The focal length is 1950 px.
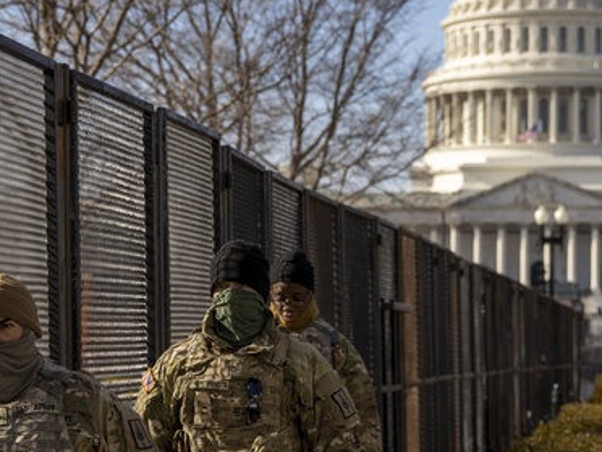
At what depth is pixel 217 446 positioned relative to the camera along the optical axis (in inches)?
257

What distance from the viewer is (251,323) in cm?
644

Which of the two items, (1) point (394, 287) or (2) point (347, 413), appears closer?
(2) point (347, 413)

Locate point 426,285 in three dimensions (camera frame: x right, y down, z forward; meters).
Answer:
(0.99, 0.47, 15.35)

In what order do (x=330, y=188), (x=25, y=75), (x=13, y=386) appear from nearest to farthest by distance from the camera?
(x=13, y=386) → (x=25, y=75) → (x=330, y=188)

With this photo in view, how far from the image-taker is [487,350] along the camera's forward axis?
65.1 ft

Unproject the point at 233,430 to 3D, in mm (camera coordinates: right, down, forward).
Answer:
(-225, 684, 6524)

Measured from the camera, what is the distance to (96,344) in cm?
718

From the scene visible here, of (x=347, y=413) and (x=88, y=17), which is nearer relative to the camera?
(x=347, y=413)

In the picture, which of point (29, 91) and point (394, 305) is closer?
point (29, 91)

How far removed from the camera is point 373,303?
41.6 ft

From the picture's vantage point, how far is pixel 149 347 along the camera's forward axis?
7.95m

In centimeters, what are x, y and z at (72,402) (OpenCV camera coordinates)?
(-60, 46, 512)

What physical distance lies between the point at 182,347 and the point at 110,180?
101 centimetres

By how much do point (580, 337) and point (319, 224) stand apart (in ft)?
116

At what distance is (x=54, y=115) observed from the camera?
669cm

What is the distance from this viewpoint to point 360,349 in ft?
40.1

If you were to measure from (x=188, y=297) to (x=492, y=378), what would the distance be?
11587 mm

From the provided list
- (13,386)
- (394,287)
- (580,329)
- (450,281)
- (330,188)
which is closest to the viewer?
(13,386)

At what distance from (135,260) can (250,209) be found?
2209 millimetres

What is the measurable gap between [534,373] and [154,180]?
19798mm

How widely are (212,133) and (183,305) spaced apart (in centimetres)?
90

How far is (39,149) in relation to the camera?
6.60 metres
